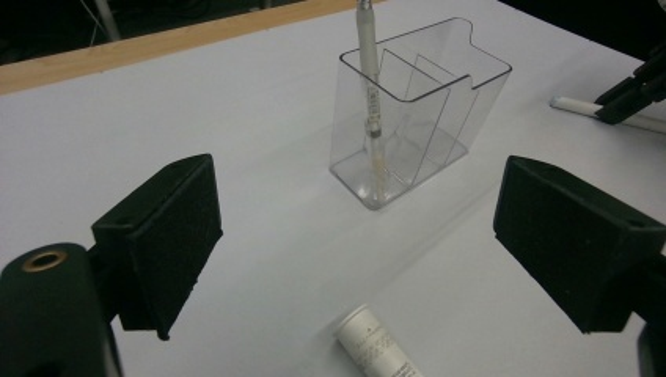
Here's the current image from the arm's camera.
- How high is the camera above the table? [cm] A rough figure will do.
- It's 21 cm up.
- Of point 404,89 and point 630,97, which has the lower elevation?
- Point 630,97 is lower.
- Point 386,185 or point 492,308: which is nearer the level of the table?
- It's point 492,308.
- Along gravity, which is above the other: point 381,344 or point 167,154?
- It's point 381,344.
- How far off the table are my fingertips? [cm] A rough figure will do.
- I'd estimate 13 cm.
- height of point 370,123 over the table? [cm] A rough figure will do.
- It's 7 cm up.
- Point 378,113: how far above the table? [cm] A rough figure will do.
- Its height is 9 cm.
